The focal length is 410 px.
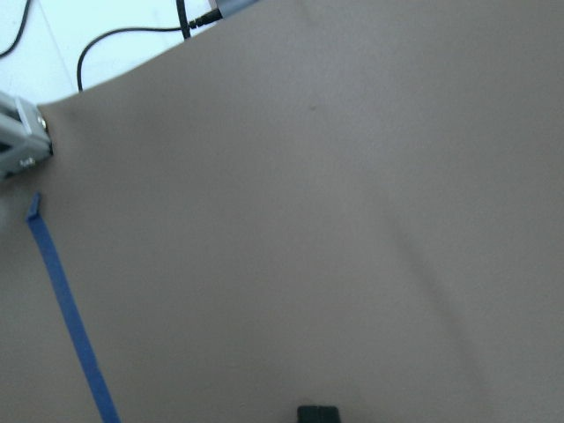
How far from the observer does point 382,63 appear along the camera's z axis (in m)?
0.248

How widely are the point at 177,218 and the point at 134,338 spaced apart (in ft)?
0.248

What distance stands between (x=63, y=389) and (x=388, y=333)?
19.3 centimetres

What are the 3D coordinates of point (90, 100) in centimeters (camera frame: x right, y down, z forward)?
(-12.5, -7.1, 26.4)

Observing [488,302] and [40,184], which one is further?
[40,184]

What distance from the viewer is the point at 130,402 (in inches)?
9.24

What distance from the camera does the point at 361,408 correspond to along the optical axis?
21.8 cm

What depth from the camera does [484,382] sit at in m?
0.214

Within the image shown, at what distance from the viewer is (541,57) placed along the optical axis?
0.238 meters

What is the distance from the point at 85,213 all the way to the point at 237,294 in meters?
0.109

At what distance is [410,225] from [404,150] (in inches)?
1.74

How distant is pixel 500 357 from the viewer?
21.5cm

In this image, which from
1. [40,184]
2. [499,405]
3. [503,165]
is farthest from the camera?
[40,184]

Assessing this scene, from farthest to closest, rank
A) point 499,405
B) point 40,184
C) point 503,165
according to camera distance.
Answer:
point 40,184 > point 503,165 > point 499,405

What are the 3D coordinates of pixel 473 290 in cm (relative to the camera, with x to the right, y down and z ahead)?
(10.4, 4.4, 22.2)

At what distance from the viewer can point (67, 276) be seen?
0.251 m

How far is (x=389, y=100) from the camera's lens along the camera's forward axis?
24.4cm

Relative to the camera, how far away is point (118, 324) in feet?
0.799

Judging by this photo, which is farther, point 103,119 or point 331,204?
point 103,119

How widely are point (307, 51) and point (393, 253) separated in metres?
0.134

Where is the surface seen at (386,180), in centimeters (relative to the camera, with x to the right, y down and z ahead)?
(6.0, -1.7, 23.8)

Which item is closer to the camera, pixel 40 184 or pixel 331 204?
pixel 331 204

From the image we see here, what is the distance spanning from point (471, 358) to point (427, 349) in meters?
0.023
